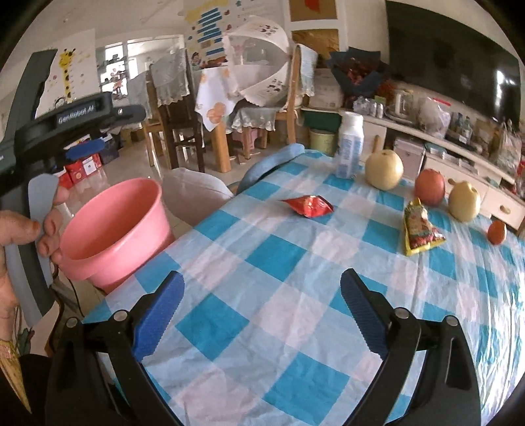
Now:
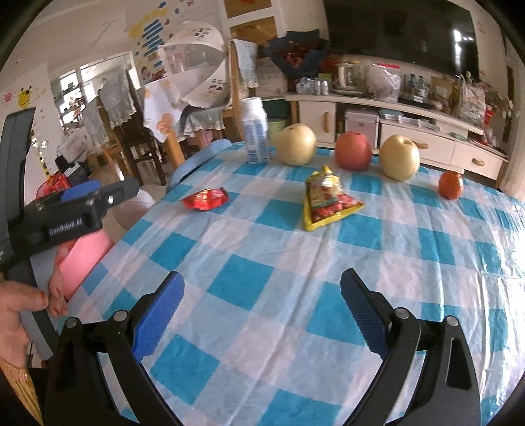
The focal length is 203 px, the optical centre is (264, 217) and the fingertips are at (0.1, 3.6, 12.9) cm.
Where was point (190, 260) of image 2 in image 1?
[304, 270]
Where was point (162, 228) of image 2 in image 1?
[254, 228]
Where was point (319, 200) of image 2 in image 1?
[417, 229]
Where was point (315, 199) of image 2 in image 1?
[414, 228]
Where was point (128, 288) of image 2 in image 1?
[218, 294]
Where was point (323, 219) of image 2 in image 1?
[419, 247]
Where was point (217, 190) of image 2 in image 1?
[320, 199]
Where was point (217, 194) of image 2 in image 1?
[322, 203]
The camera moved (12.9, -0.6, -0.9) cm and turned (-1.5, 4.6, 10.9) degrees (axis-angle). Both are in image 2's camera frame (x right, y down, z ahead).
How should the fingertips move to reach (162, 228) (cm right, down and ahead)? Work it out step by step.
In image 1: (254, 228)
Lens distortion: too large to triangulate
Depth by eye ~ 29.2 cm
Right of the camera ~ -16.2 cm
Down from the camera ~ 1.9 cm
Offset = (right, down, depth) - fingertips = (-16.2, 1.9, 29.2) - (0.1, 3.6, 12.9) = (-16.3, -1.7, 16.3) cm
Would closing now pinch that exact spot? no
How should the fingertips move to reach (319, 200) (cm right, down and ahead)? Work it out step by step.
In image 1: (417, 229)
Lens distortion: too large to triangulate
Depth by eye ~ 25.5 cm
Right of the camera ~ 7.1 cm
Down from the camera ~ -2.2 cm
Offset = (right, down, depth) - fingertips = (7.1, -2.2, 25.5) - (0.1, 3.6, 12.9) = (7.0, -5.8, 12.6) cm
Would closing now pinch that exact spot? no
